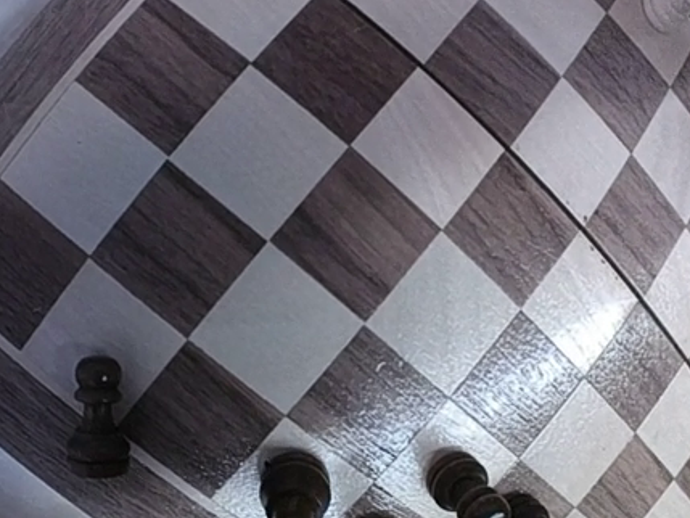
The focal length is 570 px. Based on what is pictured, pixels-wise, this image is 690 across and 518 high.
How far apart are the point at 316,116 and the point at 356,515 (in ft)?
0.337

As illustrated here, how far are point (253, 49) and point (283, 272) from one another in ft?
0.177

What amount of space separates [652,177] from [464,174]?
0.063 meters

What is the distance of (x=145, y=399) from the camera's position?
0.129 m

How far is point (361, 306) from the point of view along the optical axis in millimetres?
137

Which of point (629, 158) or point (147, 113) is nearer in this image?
point (147, 113)

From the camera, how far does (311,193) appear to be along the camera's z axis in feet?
0.437

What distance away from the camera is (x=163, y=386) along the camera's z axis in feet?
0.424

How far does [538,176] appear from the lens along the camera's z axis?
14.4 cm

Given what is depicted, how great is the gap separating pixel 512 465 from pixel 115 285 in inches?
4.59

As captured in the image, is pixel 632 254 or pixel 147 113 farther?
pixel 632 254

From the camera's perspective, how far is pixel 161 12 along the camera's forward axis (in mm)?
123

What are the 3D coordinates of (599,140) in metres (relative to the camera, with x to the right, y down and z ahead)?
(0.072, -0.034, 0.148)

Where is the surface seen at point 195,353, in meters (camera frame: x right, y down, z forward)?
(-0.035, 0.022, 0.130)

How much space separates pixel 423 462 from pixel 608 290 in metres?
0.071

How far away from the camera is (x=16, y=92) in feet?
0.386

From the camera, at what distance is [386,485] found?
0.466ft

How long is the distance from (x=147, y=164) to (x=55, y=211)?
25 millimetres

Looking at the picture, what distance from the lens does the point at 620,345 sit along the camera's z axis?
15.3 cm

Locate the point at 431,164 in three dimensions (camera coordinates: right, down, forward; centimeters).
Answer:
(2.2, -2.3, 13.9)

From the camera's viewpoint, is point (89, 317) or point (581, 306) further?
point (581, 306)
